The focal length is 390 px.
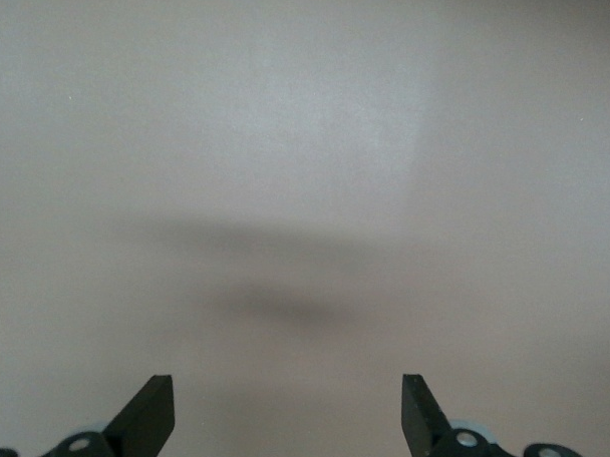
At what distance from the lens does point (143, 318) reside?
1.510 feet

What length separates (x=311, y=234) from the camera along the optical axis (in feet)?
1.478

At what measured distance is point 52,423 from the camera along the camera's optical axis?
0.476 meters

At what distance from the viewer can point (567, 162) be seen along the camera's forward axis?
44.4 cm

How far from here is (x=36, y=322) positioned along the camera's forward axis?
45.8 cm

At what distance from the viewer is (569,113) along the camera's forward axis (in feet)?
1.429

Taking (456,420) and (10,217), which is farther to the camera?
(456,420)

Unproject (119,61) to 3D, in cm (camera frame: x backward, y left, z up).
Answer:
(-41.9, 19.7, 17.8)

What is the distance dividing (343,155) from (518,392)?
37.5 cm

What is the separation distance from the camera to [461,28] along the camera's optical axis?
41.9cm

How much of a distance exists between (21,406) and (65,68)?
1.314ft

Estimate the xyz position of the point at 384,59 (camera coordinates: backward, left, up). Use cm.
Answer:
(-42.3, -8.7, 18.4)

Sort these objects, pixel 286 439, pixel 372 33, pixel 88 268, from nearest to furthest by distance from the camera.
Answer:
pixel 372 33 < pixel 88 268 < pixel 286 439

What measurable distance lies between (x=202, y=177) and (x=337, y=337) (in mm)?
246

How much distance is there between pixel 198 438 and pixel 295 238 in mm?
284

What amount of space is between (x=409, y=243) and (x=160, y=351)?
32.5 cm

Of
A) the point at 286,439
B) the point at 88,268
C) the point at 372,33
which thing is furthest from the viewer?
the point at 286,439

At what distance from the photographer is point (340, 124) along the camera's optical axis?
433 mm

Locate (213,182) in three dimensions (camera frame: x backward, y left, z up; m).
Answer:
(-0.440, 0.103, 0.051)

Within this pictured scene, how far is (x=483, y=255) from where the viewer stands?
0.458 metres

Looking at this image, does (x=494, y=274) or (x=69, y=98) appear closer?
(x=69, y=98)

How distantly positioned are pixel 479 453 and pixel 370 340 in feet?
1.260

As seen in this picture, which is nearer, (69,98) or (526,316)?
(69,98)
